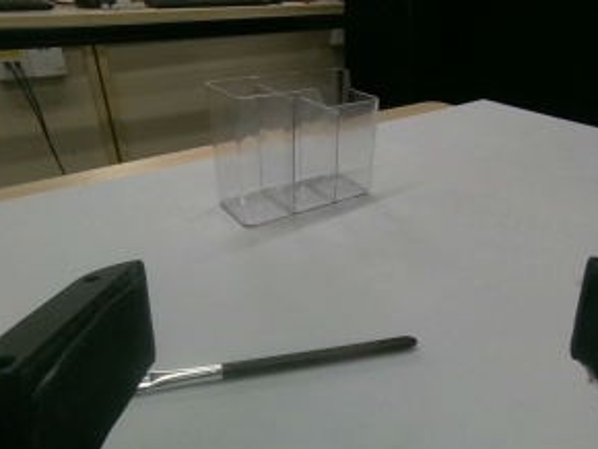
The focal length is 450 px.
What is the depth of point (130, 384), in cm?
8.0
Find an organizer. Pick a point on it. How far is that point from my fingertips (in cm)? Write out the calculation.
Where the fingertips would meet: at (359, 273), depth ≈ 11.2 cm
Organizer: at (293, 155), depth ≈ 34.0 cm
Ahead = object depth - fingertip depth = 34.0 - 11.2 = 22.8 cm
Right of the fingertips ≈ -2.8 cm
Down from the fingertips ≈ -7.6 cm
Total distance = sqrt(ahead^2 + right^2 + down^2) = sqrt(22.8^2 + (-2.8)^2 + (-7.6)^2) = 24.2 cm
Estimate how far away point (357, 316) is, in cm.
26.2
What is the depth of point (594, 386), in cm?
21.9
